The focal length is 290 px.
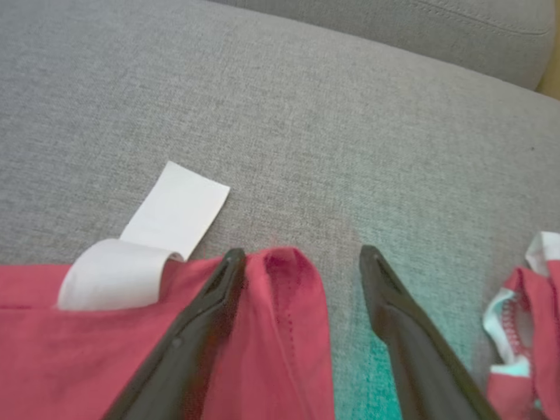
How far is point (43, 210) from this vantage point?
0.102 meters

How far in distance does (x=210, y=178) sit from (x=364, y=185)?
6.3cm

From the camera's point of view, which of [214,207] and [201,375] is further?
[214,207]

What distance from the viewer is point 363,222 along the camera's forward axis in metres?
0.112

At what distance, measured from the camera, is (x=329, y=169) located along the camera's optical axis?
0.122 meters

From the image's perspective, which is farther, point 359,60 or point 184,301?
point 359,60

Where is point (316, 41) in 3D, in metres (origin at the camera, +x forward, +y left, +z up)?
(0.170, -0.021, 0.096)

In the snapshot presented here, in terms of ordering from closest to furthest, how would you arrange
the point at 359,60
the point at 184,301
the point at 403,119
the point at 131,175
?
1. the point at 184,301
2. the point at 131,175
3. the point at 403,119
4. the point at 359,60

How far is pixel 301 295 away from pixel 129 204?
0.069 meters

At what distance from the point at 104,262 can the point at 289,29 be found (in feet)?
0.519

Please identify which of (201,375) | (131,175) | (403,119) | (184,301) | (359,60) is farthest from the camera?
(359,60)

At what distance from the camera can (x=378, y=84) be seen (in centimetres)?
15.6

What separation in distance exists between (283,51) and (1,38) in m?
0.135

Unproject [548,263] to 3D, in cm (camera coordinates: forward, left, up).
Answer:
(9.7, -9.9, -1.9)

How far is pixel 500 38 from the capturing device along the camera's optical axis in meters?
0.274

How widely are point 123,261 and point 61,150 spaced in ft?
0.200

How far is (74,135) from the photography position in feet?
0.385

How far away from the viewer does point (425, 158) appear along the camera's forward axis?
13.2cm

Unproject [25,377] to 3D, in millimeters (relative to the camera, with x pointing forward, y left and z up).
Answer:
(74, 67, -44)

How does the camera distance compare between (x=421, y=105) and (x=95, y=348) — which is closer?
(x=95, y=348)

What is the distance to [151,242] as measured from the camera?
0.326 ft

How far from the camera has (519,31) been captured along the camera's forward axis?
0.273 meters

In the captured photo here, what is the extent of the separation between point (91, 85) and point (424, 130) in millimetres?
154
